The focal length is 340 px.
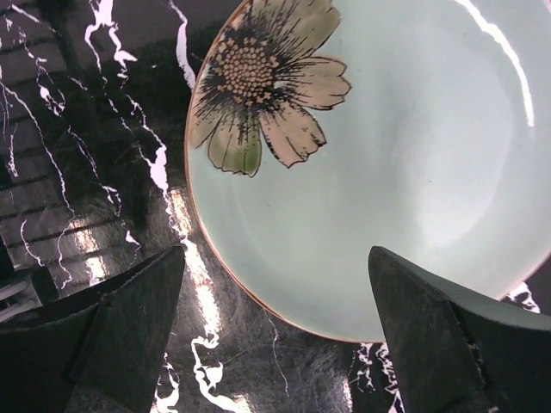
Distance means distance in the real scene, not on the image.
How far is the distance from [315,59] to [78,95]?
0.147m

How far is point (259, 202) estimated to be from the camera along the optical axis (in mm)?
195

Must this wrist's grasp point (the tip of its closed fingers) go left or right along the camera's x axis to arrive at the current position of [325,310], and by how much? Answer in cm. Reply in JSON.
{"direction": "right", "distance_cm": 2.9}

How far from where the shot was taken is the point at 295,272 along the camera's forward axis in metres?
0.200

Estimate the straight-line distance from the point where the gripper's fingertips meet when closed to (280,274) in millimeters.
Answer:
51

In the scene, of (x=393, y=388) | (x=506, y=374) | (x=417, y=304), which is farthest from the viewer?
(x=393, y=388)

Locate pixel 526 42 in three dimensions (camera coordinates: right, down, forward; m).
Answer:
(0.125, -0.085, 0.169)

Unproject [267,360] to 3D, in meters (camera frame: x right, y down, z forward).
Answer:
(-0.009, 0.111, 0.247)

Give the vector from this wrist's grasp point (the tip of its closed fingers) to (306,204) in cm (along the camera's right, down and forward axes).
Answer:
(1.9, -2.3, 5.3)

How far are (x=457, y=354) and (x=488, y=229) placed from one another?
14.0 cm

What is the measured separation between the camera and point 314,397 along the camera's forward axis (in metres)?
0.252

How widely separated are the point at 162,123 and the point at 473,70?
181mm

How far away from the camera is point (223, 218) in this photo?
0.187 meters

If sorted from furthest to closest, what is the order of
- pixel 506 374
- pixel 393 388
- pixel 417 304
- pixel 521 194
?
pixel 393 388 → pixel 521 194 → pixel 417 304 → pixel 506 374

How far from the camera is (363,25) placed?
0.582 feet

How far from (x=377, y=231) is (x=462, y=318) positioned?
5.24 inches

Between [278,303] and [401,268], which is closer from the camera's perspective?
[401,268]

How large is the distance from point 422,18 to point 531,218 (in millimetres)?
123

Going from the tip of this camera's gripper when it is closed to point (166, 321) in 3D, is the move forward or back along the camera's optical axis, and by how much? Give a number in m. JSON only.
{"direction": "back", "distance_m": 0.023}

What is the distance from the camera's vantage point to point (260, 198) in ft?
0.641

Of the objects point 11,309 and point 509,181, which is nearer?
point 11,309

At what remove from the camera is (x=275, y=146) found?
0.628ft

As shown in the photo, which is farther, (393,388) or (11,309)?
(393,388)

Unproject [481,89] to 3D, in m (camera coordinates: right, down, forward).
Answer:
(0.110, -0.066, 0.182)

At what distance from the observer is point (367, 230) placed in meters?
0.206

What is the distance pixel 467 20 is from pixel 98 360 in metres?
0.216

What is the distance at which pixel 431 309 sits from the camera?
0.089 m
